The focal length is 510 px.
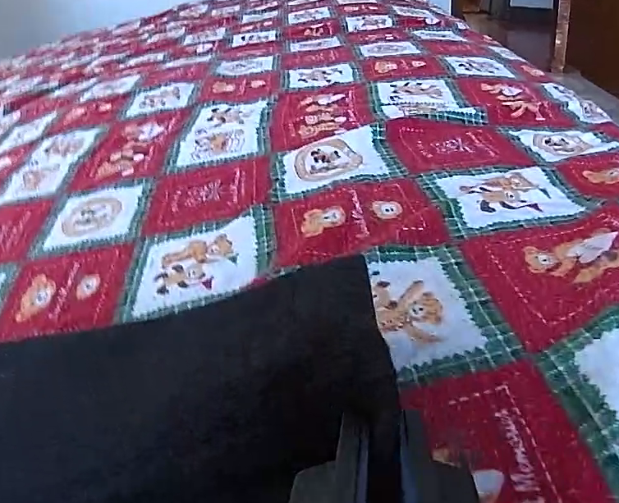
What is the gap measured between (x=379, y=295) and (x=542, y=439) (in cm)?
10.7

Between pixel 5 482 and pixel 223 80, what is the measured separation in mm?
526

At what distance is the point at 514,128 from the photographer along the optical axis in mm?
399

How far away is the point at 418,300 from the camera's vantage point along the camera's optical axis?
0.682 feet

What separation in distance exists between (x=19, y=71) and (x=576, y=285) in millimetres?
1248

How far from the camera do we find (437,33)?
0.74 meters

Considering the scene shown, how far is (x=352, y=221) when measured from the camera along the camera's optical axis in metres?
0.29

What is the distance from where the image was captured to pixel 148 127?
0.51 metres

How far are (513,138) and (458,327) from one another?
256 millimetres

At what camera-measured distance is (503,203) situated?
0.28m

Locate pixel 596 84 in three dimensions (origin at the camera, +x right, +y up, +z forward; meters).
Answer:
(1.522, 0.946, 2.324)

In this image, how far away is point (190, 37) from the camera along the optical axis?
886mm

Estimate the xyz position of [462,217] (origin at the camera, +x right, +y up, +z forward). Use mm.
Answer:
(83, 19, 266)

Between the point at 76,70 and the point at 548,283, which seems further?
the point at 76,70

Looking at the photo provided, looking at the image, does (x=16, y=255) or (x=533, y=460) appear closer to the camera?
(x=533, y=460)

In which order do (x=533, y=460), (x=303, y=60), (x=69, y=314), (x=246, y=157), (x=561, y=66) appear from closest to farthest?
(x=533, y=460) < (x=69, y=314) < (x=246, y=157) < (x=303, y=60) < (x=561, y=66)

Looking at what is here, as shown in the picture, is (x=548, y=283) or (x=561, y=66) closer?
(x=548, y=283)

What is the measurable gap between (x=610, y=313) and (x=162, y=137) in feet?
1.46

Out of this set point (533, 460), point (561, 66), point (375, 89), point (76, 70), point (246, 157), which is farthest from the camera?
point (561, 66)

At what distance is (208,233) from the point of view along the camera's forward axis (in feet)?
1.06

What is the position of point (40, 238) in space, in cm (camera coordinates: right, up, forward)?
(-21.3, 1.4, 35.9)

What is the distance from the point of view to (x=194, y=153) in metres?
0.45

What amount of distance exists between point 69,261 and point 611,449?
13.13 inches
